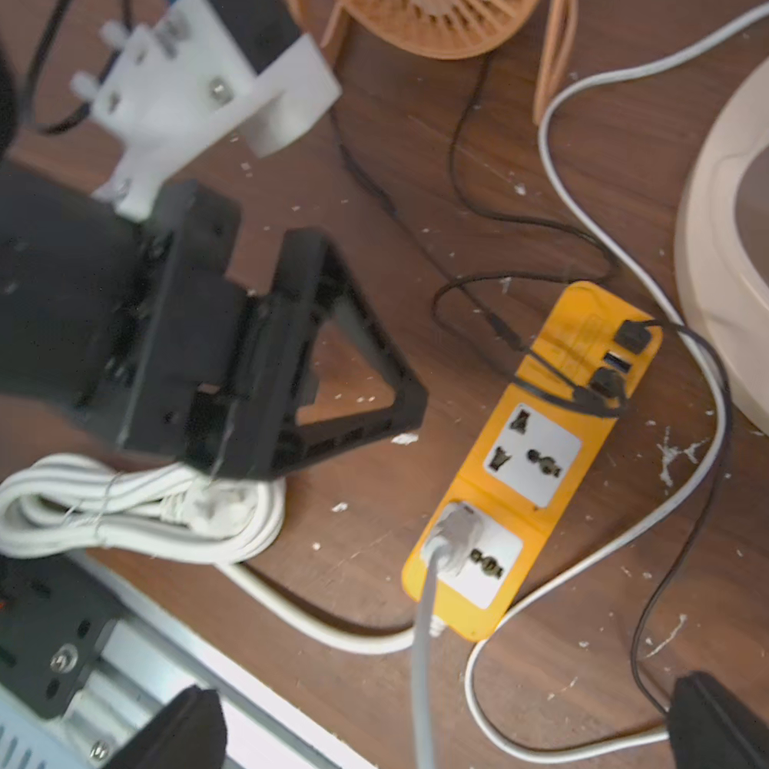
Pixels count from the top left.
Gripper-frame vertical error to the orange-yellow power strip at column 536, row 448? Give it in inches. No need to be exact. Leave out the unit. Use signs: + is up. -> -1
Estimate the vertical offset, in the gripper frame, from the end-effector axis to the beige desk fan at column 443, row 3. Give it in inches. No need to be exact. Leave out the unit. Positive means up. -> 6
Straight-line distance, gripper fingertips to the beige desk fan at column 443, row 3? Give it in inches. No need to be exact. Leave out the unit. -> 11
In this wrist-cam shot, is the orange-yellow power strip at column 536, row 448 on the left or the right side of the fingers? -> right
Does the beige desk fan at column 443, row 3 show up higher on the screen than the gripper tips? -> yes
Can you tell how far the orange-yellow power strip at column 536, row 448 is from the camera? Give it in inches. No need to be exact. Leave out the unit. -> 9
